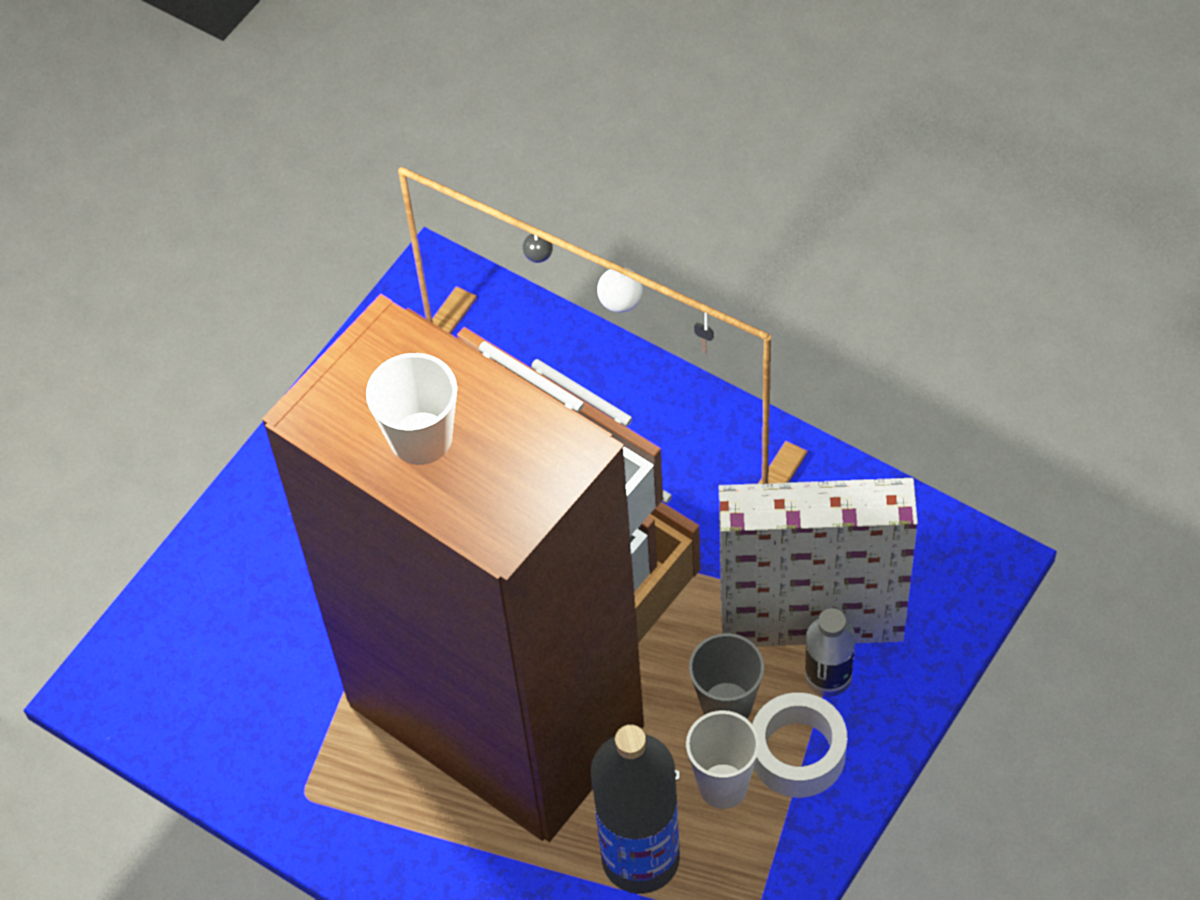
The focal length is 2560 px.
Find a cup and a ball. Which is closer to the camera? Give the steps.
Cup: pixel (414, 406), depth ≈ 242.8 cm
Ball: pixel (537, 249), depth ≈ 289.0 cm
Comparison: 242.8 < 289.0
Answer: cup
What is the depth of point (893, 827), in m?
3.702
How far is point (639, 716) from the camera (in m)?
2.904
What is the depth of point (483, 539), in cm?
236.6
